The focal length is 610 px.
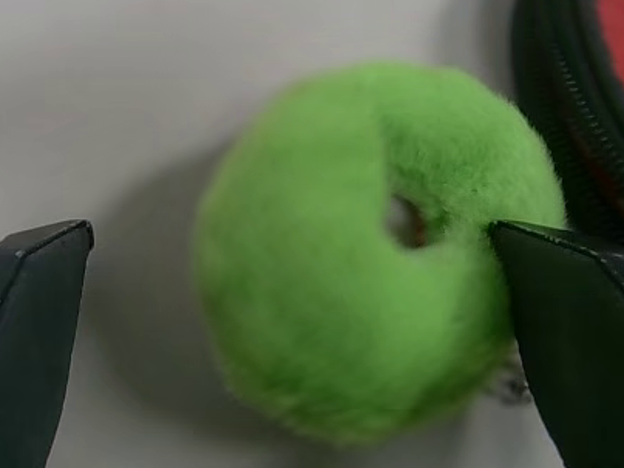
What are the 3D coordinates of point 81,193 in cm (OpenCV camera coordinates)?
(-4.2, -0.7, 10.6)

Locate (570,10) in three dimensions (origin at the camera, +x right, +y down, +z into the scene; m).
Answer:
(0.054, -0.047, 0.131)

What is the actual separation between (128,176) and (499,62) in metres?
0.088

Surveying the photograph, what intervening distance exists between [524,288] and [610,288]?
20 millimetres

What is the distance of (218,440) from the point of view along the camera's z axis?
9.7 cm

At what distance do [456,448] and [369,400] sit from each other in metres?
0.029

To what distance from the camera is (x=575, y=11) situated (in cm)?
13.0

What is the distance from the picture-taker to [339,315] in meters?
0.084

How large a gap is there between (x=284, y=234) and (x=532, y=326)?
39 mm

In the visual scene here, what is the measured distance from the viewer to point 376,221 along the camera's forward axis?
9.4cm

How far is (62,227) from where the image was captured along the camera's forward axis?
8.9cm

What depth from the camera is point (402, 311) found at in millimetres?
88

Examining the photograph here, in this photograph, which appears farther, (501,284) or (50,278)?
(501,284)

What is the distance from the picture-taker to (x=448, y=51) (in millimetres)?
139

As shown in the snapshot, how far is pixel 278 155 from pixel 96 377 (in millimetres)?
45

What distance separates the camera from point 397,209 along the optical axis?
0.357 ft

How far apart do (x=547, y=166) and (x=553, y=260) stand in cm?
2.9

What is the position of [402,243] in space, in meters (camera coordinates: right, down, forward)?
(0.015, 0.001, 0.108)

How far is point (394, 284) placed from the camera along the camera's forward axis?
89mm

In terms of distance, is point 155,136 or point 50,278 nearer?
point 50,278
